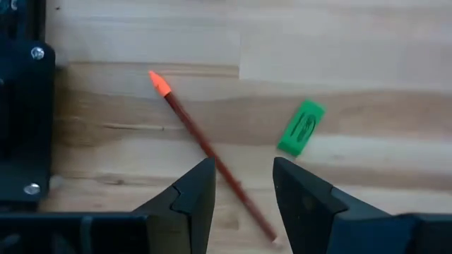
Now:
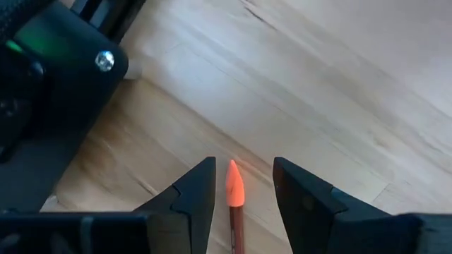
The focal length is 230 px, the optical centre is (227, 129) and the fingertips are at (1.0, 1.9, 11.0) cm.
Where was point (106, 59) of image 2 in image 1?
[38, 51]
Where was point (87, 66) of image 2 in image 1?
[27, 63]
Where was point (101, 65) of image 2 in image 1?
[36, 57]
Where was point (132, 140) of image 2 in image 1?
[90, 105]
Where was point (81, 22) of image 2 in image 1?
[10, 40]
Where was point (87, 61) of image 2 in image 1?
[26, 59]
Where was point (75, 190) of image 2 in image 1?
[71, 162]
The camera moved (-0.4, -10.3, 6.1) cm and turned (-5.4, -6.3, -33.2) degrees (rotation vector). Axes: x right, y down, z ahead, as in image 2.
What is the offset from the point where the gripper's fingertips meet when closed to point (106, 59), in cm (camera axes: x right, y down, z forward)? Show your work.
Same point in image 1: (38, 51)
Lens distortion: small
Without the rotation = (38, 51) rotated by (5.4, 6.3, 33.2) degrees = (143, -51)
Parallax in y = -51 - 59 = -110 px
Pixels from centre = -51 - 129 = -180 px
Depth = (focal length × move down - pixels from centre × move ahead) / parallax = (230 × (-10.3) - (-180) × 6.1) / (-110) = (-2369 - (-1098)) / (-110) = -1271 / (-110) = 11.6 cm
Right of the camera = (x - centre x) × depth / focal length = (106 - 227) × 11.6 / 230 = -6.1 cm
Down from the camera = (y - centre y) × depth / focal length = (59 - 129) × 11.6 / 230 = -3.5 cm
From the fingertips = (right, down, depth) - fingertips = (-6.1, -3.5, 11.6) - (1.0, 1.9, 11.0) = (-7.1, -5.4, 0.6) cm
Is that point where the fingertips would close? no
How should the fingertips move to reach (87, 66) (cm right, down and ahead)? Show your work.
Same point in image 1: (27, 63)
Lens distortion: small
Without the rotation = (27, 63) rotated by (5.4, 6.3, 33.2) degrees = (129, -45)
Parallax in y = -45 - 66 = -111 px
Pixels from centre = -45 - 129 = -174 px
Depth = (focal length × move down - pixels from centre × move ahead) / parallax = (230 × (-10.3) - (-174) × 6.1) / (-111) = (-2369 - (-1061.4)) / (-111) = -1307.6 / (-111) = 11.8 cm
Right of the camera = (x - centre x) × depth / focal length = (87 - 227) × 11.8 / 230 = -7.2 cm
Down from the camera = (y - centre y) × depth / focal length = (66 - 129) × 11.8 / 230 = -3.2 cm
From the fingertips = (right, down, depth) - fingertips = (-7.2, -3.2, 11.8) - (1.0, 1.9, 11.0) = (-8.2, -5.1, 0.8) cm
Is that point where the fingertips would close? no
